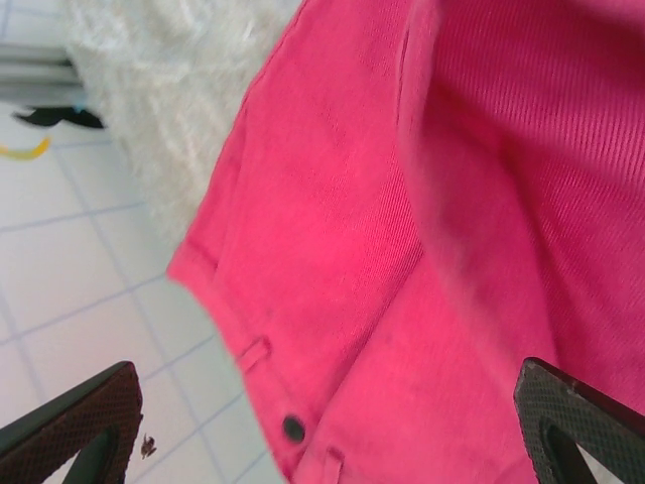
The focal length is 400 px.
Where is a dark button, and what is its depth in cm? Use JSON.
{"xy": [293, 429], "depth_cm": 30.8}
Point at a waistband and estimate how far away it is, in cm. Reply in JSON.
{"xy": [273, 390], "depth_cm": 31.9}
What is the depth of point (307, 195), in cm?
24.1
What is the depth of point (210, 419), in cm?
40.4
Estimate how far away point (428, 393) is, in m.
0.210
